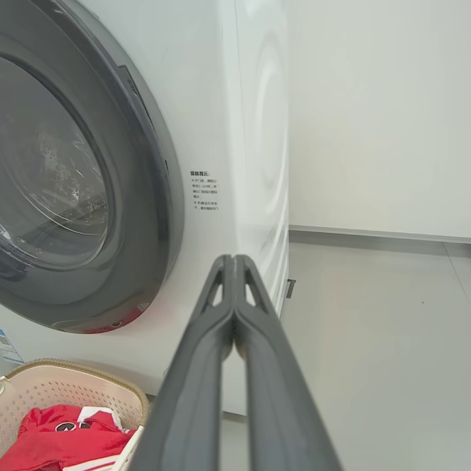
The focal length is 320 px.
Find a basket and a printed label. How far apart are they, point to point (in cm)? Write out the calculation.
Basket: at (48, 383), depth: about 56.2 cm
Printed label: at (205, 184), depth: about 34.7 cm
Difference in the image plane: about 41.5 cm
Depth difference = 56.2 - 34.7 = 21.5 cm
Total distance = sqrt(difference in the image plane^2 + depth difference^2) = sqrt(41.5^2 + 21.5^2) = 46.7 cm
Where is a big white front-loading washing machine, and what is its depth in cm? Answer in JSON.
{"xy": [77, 120], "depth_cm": 32.0}
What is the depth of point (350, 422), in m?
0.56
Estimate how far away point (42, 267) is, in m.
0.46
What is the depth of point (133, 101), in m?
0.29
